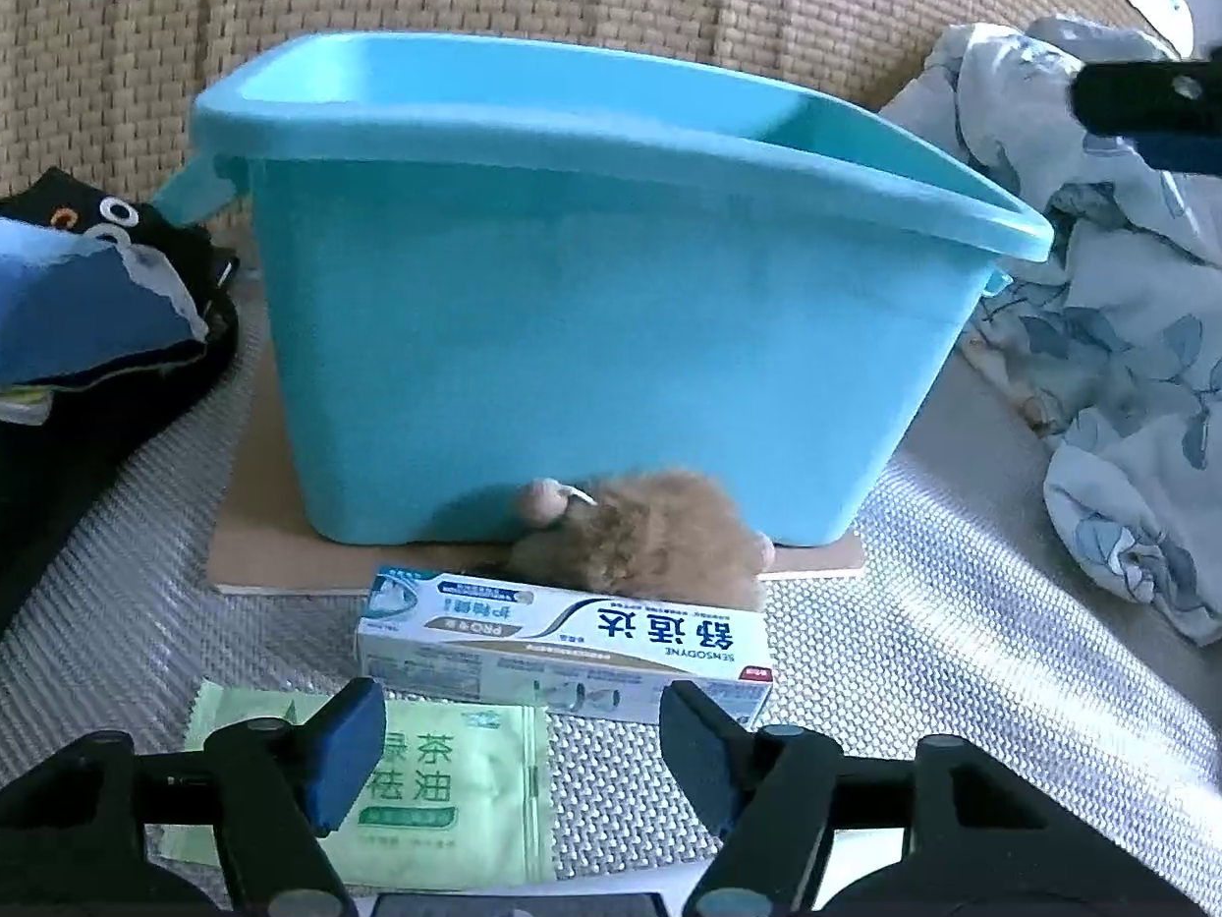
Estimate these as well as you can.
How long is the white toothpaste box in reality, in inches?
~4.6 inches

Check whether the width of the brown furry toy is under 0.7 inches.
Nope

How far is the turquoise plastic bin from where the picture was taken, in inches?
~7.3 inches

Does the width of the white toothpaste box exceed 3 inches?
Nope

The white toothpaste box — depth, in inches?
~7.9 inches

What is the distance between the white toothpaste box @ (566, 645) and the green sachet @ (448, 797), measured point to point, in inches?
~2.1 inches

